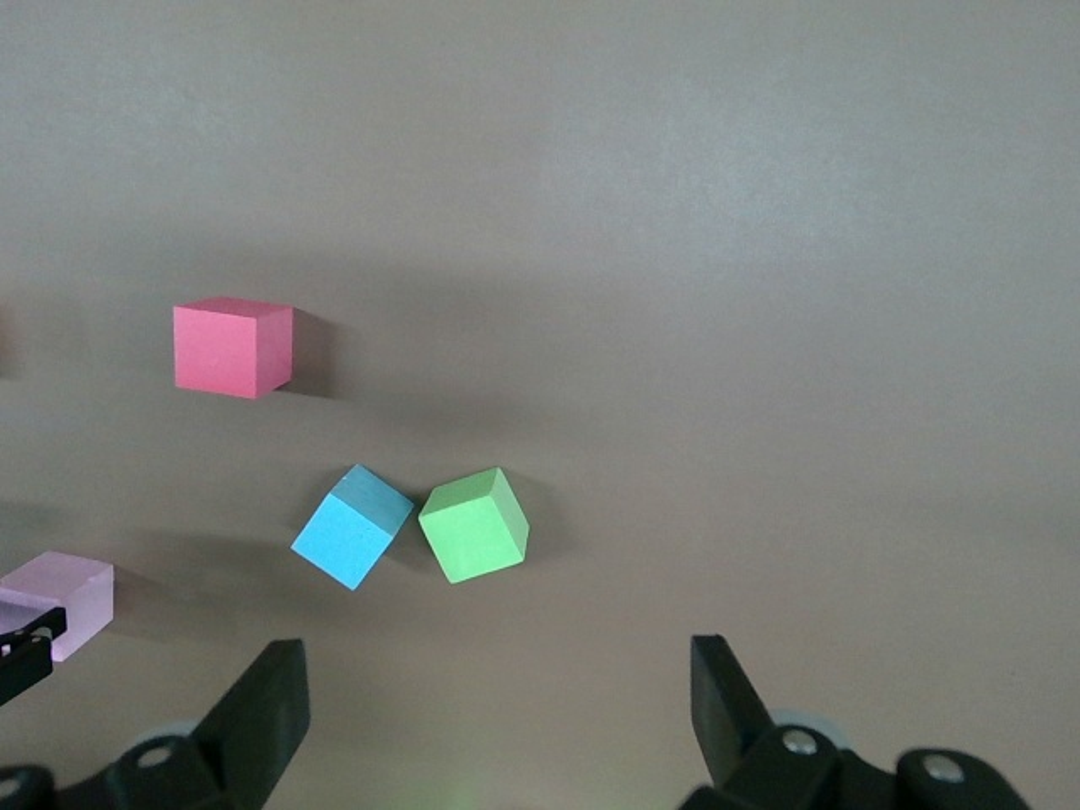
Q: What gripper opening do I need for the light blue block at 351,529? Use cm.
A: 5.9 cm.
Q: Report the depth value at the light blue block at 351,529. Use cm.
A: 48.5 cm.
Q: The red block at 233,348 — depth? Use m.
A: 0.454 m.
